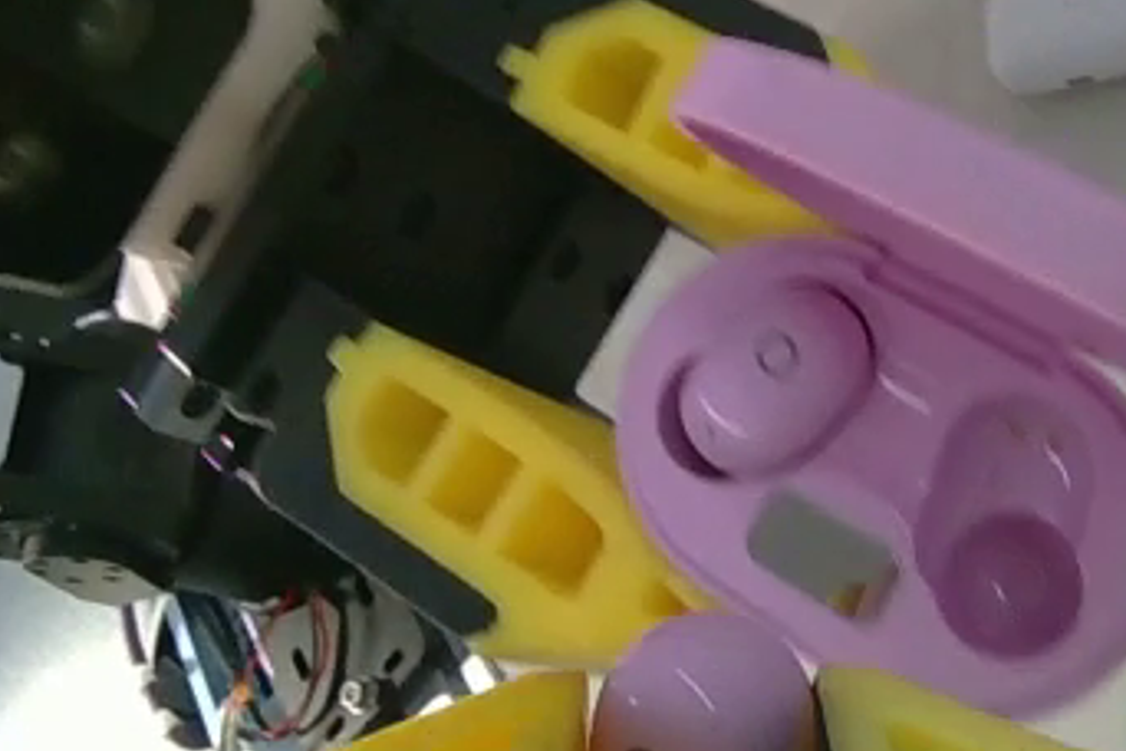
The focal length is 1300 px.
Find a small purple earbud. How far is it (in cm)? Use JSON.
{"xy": [785, 370], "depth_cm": 13.2}
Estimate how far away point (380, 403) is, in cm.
15.4
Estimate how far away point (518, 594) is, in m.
0.14
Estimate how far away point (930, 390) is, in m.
0.13
